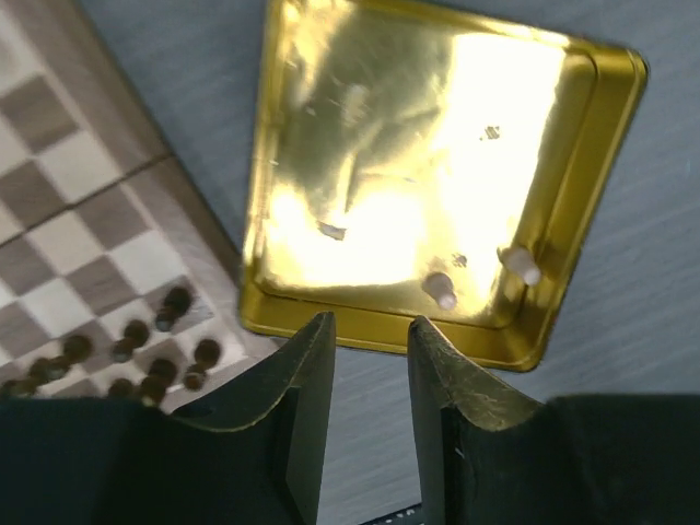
Input: Need depth of the spot at (88, 199) from the camera. In centimeters, please.
Output: 25.3 cm
Input: Need depth of the spot at (296, 266) from the camera. In centimeters, please.
Output: 29.1 cm
Input: Need depth of the spot at (205, 349) from the camera. In centimeters, please.
Output: 28.3 cm
Input: Need depth of the spot at (146, 136) from the camera. In centimeters, please.
Output: 24.6 cm
Input: Need depth of the spot at (619, 121) from the camera. In centimeters, please.
Output: 21.3 cm
Input: Need depth of the spot at (334, 436) from the camera. In centimeters, please.
Output: 34.2 cm
